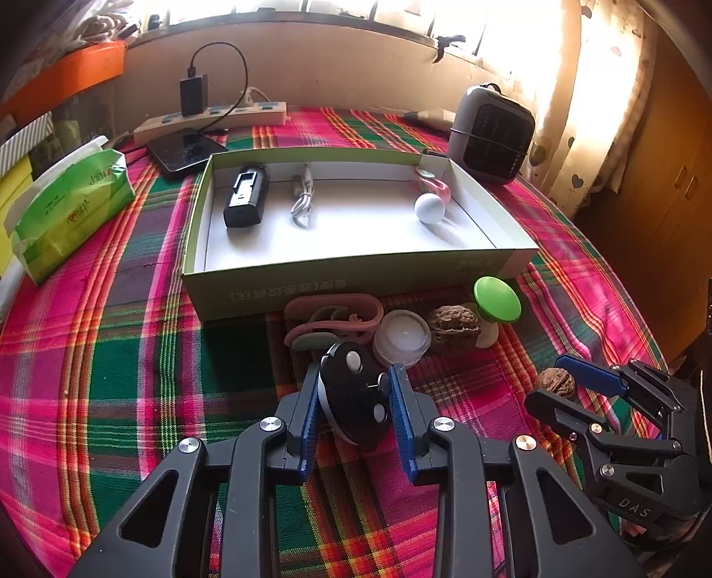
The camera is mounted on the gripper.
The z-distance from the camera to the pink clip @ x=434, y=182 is 24 cm.
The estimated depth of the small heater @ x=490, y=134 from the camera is 27 cm.
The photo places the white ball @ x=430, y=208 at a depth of 21 cm.
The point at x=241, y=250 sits 17 cm from the camera.
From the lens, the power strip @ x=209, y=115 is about 29 cm away.
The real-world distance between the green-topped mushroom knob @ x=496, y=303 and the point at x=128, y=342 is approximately 21 cm.
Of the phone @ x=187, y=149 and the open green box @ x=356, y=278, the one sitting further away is the phone.
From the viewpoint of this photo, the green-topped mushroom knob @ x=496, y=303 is 14 cm away.
